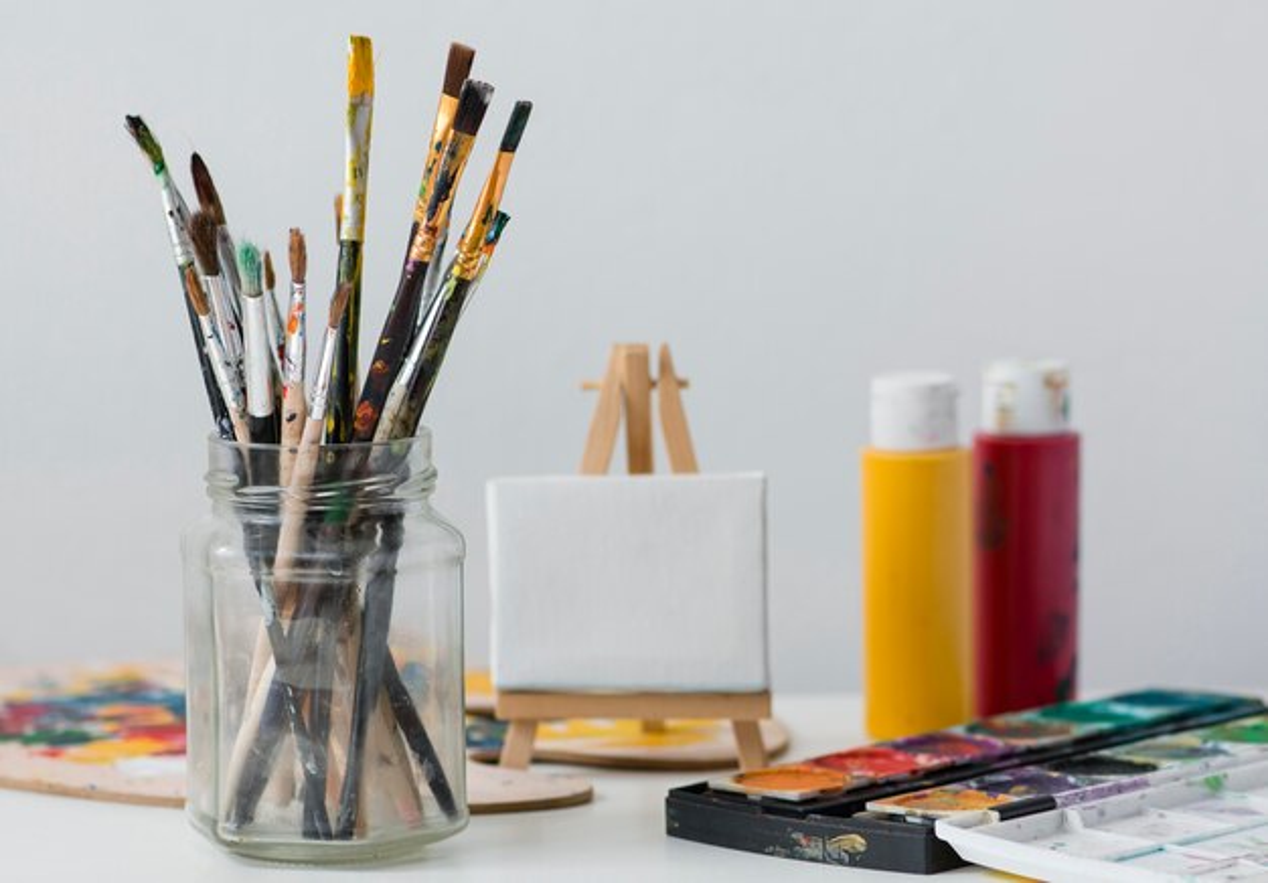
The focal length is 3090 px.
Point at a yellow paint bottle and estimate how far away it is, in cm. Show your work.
Location: (916, 559)
Edges: (916, 373), (916, 730)
Apparent span = 730 − 373 = 357 px
Physical span ≈ 13.6 cm
Distance from the camera = focal length × physical span ÷ apparent span = 3090 × 13.6 ÷ 357 = 117.7 cm
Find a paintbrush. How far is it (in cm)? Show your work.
Location: (365, 434)
Edges: (335, 835), (468, 82)
Apparent span = √((468 − 335)² + (835 − 82)²) = 765 px
Physical span ≈ 24.5 cm
Distance from the camera = focal length × physical span ÷ apparent span = 3090 × 24.5 ÷ 765 = 99.0 cm
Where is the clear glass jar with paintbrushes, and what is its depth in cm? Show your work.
Location: (327, 509)
Edges: (308, 855), (357, 35)
Apparent span = √((357 − 308)² + (855 − 35)²) = 821 px
Physical span ≈ 26.4 cm
Distance from the camera = focal length × physical span ÷ apparent span = 3090 × 26.4 ÷ 821 = 99.4 cm
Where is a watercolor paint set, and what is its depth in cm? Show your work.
Location: (971, 778)
Edges: (671, 835), (1266, 721)
Apparent span = √((1266 − 671)² + (835 − 721)²) = 606 px
Physical span ≈ 20.3 cm
Distance from the camera = focal length × physical span ÷ apparent span = 3090 × 20.3 ÷ 606 = 103.5 cm
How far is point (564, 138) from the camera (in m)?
1.393
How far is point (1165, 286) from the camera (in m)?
1.423
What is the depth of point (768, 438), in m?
1.430
